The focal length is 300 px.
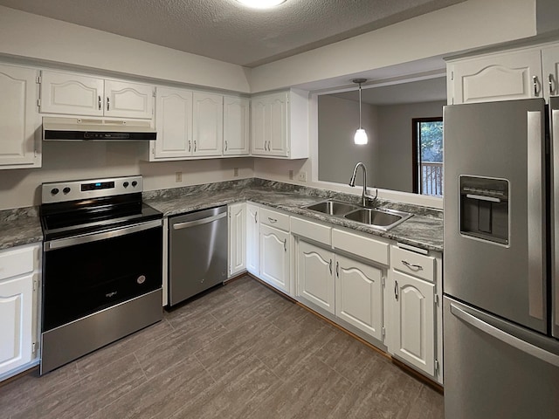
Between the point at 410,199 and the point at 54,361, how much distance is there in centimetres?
291

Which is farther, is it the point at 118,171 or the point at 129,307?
the point at 118,171

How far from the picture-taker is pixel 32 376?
202 centimetres

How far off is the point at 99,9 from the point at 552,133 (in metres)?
2.60

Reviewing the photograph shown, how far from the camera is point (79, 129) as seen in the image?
2.22 meters

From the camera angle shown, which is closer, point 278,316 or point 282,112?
point 278,316

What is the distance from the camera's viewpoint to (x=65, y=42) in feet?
7.20

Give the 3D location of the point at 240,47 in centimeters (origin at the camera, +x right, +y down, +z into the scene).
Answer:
(-35, -145, 272)

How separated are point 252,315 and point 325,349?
75cm

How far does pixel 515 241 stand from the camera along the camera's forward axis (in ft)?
4.32

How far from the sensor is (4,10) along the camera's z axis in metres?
1.97

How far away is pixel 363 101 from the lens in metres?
5.51

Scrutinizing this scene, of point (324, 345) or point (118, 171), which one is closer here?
point (324, 345)

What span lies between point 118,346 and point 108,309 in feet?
0.97

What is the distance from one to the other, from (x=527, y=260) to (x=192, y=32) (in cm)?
259

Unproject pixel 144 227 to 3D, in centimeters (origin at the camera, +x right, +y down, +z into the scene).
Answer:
(-108, 14, 245)

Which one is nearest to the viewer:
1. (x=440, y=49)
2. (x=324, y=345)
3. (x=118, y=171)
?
(x=440, y=49)

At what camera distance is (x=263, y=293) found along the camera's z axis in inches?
124

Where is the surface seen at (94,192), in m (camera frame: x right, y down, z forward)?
(-1.60, -0.15, 2.64)

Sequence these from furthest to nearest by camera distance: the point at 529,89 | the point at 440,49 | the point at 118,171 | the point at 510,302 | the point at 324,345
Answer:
the point at 118,171
the point at 324,345
the point at 440,49
the point at 529,89
the point at 510,302

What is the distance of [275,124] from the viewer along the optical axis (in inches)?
131

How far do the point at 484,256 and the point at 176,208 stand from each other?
2318 millimetres

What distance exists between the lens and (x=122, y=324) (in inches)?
93.7
